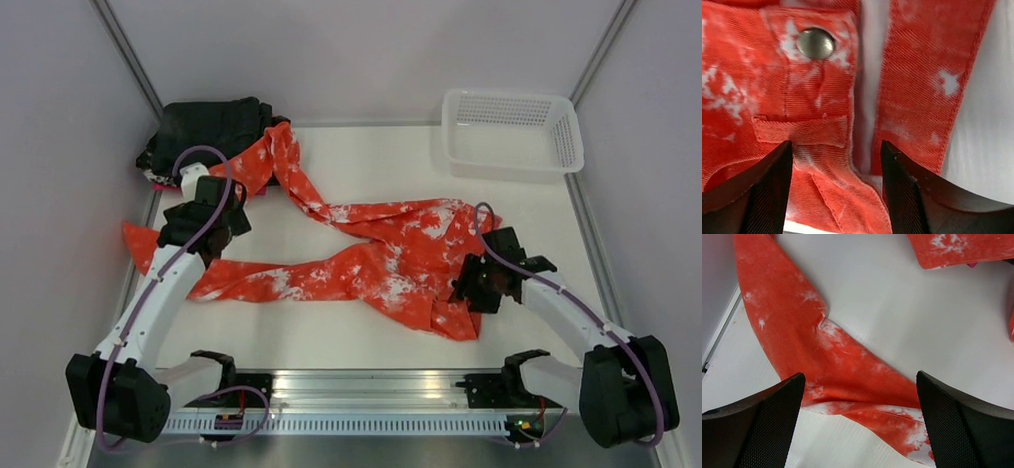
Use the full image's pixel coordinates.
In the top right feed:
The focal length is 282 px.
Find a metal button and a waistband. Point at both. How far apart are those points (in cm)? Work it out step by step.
Metal button: pixel (815, 43), depth ≈ 12.5 cm
Waistband: pixel (826, 172), depth ≈ 14.8 cm
Offset across the image ≈ 6.3 cm
Depth offset = 14.8 - 12.5 = 2.3 cm
Distance = √(offset across the image² + depth offset²) = √(6.3² + 2.3²) = 6.7 cm
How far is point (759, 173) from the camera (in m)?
0.10
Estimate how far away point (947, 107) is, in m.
0.14
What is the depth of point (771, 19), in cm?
12.4
